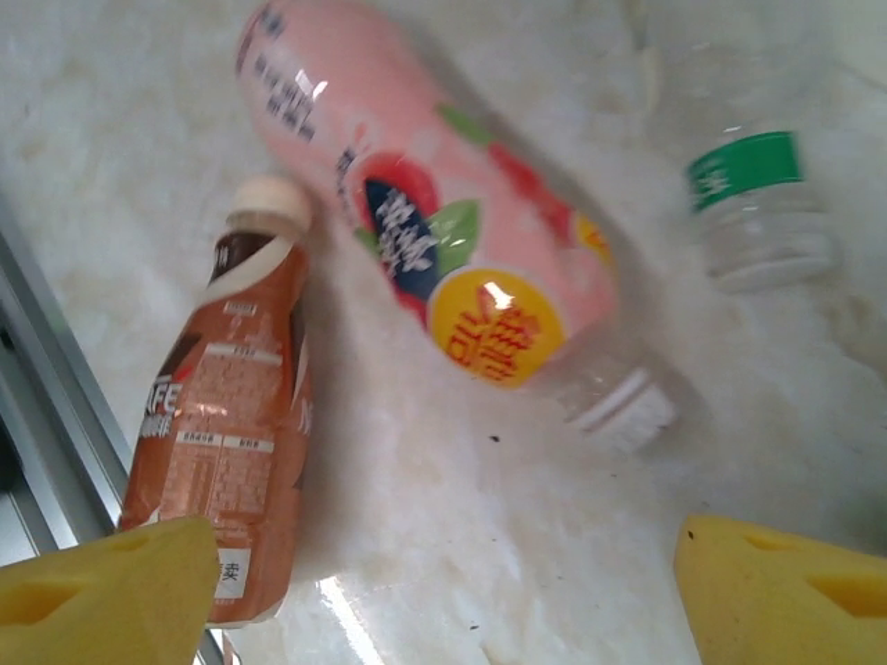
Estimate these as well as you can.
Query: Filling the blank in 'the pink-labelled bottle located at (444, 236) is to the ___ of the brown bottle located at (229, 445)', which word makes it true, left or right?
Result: Right
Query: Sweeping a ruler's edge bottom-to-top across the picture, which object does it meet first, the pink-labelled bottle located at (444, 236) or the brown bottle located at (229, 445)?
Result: The brown bottle
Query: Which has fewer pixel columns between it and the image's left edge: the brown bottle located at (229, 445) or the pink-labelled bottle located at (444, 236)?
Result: The brown bottle
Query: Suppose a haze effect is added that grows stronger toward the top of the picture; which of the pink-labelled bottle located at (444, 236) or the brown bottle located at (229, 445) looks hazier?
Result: The pink-labelled bottle
